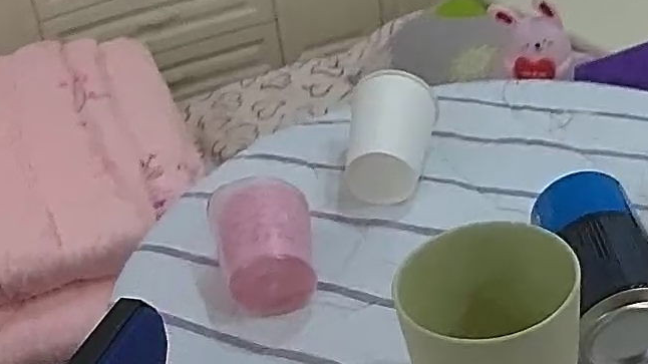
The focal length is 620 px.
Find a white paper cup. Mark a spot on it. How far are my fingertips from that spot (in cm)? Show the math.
Where the fingertips would meet: pixel (416, 287), depth ≈ 13.1 cm
White paper cup: pixel (393, 105), depth ≈ 46.4 cm
Forward = object depth - fingertip depth = 46.4 - 13.1 = 33.3 cm
Right of the fingertips ≈ -1.7 cm
Down from the fingertips ≈ -5.0 cm
Total distance = √(forward² + right² + down²) = √(33.3² + (-1.7)² + (-5.0)²) = 33.7 cm
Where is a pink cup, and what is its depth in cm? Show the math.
Position in the image: (260, 219)
Opposite edges: (253, 178), (275, 314)
Span in the image = √((275 - 253)² + (314 - 178)²) = 138 px
True span ≈ 8.6 cm
Distance = focal length · true span / span in the image = 620 · 8.6 / 138 = 38.6 cm
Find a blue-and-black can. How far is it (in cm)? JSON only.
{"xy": [628, 300], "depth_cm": 28.3}
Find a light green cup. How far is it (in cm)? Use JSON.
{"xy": [489, 296], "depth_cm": 28.9}
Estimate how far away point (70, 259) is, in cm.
71.0
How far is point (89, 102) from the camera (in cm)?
109.5
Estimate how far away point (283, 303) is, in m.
0.361
